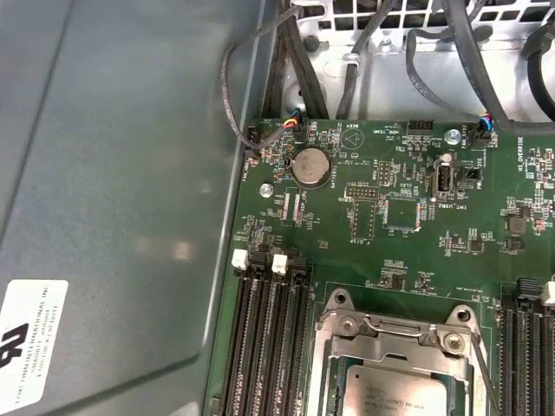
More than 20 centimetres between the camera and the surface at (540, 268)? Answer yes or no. no
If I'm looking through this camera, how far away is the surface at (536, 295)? 12.7 centimetres
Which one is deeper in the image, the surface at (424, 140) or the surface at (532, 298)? the surface at (424, 140)
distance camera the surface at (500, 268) 13.5 centimetres
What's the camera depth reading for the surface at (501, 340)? 12.9 centimetres
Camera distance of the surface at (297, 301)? 14.5 centimetres
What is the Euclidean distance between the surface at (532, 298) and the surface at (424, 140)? 7.5 centimetres
